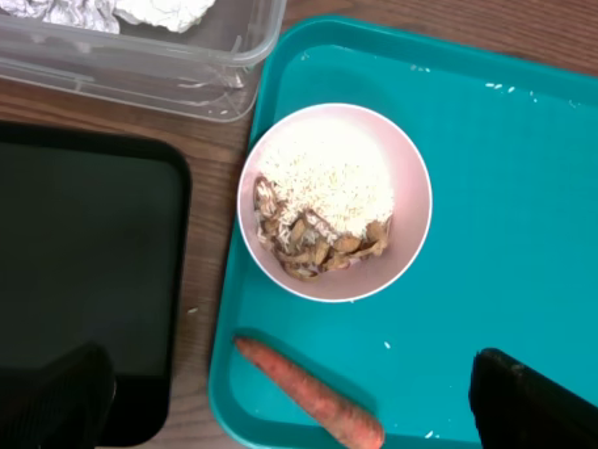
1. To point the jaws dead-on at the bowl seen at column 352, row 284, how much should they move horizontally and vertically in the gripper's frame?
37 mm to the right, then 89 mm down
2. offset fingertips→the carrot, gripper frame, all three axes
33 mm to the right, then 177 mm down, then 126 mm forward
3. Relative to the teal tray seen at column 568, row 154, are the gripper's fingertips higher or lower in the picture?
lower
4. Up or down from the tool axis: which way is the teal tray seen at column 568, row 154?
down
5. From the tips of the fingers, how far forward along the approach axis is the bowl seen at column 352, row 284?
156 mm
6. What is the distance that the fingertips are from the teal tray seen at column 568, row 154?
326 mm
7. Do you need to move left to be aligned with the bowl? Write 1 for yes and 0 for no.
0
